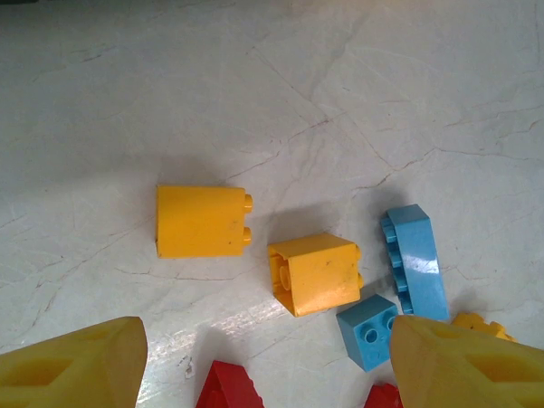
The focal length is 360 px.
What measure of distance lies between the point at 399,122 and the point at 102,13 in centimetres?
17.7

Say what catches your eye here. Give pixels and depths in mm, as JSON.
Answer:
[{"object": "red brick", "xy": [229, 393], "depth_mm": 171}]

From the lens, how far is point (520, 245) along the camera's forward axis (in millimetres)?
275

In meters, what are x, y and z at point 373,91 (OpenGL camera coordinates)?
(0.062, 0.069, -0.218)

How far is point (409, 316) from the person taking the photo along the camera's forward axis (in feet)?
0.284

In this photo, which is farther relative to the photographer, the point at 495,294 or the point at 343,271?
the point at 495,294

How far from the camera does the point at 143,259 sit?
0.180 metres

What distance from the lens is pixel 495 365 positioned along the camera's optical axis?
7.1 centimetres

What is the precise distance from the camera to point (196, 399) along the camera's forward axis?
0.646ft

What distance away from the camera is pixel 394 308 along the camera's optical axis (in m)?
0.215

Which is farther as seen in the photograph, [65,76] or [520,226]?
[520,226]

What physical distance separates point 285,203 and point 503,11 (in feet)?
0.684

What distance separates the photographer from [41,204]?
0.533 feet

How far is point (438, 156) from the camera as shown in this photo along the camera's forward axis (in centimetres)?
24.0

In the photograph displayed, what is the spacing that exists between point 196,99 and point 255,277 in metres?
0.102

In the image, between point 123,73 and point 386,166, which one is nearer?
point 123,73

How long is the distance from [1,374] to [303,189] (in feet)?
0.539

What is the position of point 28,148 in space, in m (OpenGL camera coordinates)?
(-0.111, 0.025, -0.158)
